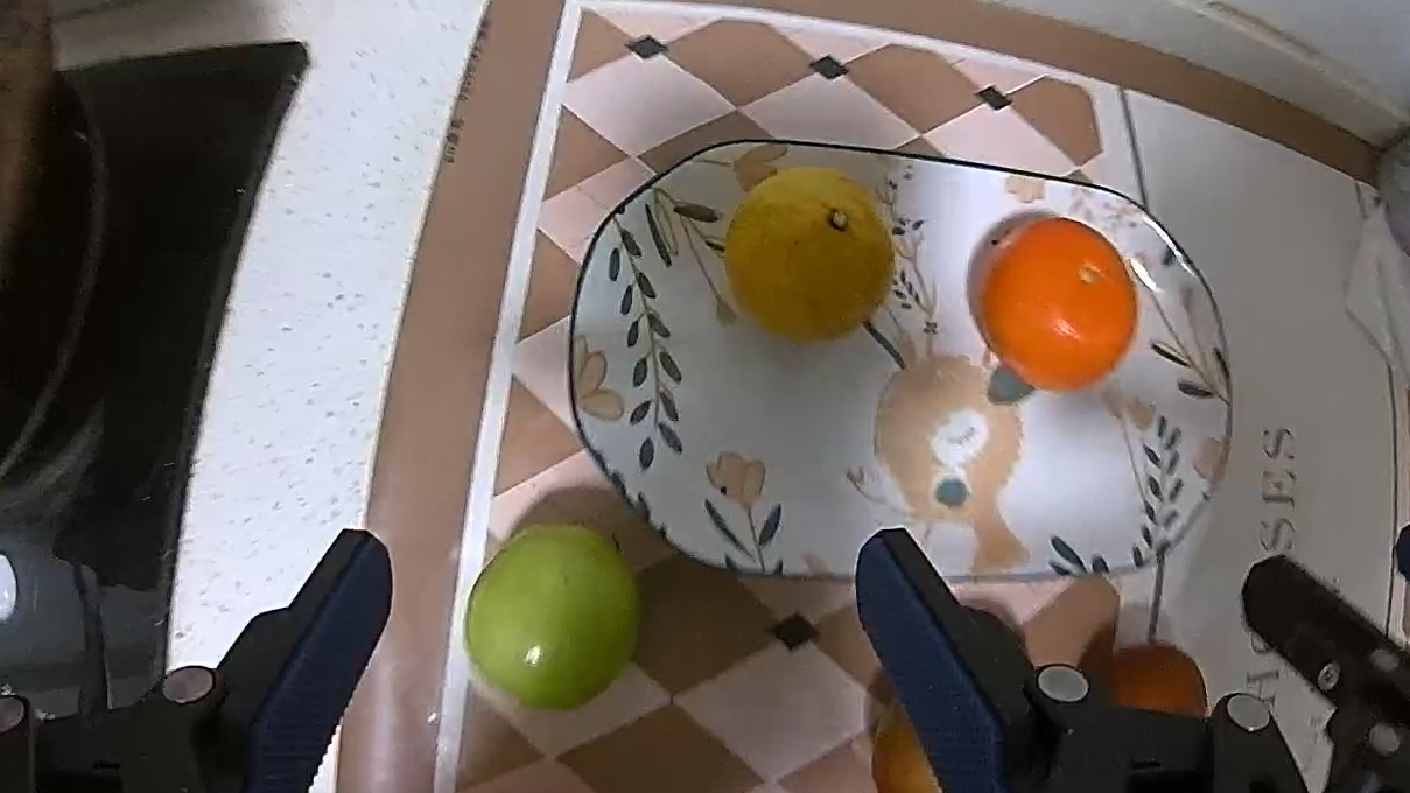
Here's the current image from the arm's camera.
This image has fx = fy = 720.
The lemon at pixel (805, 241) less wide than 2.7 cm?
no
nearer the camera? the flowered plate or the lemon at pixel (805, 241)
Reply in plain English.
Of the flowered plate and the lemon at pixel (805, 241), the shallower in depth is the lemon.
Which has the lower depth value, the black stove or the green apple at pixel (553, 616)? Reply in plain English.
Of the two, the black stove and the green apple at pixel (553, 616), the one nearest the camera is the green apple.
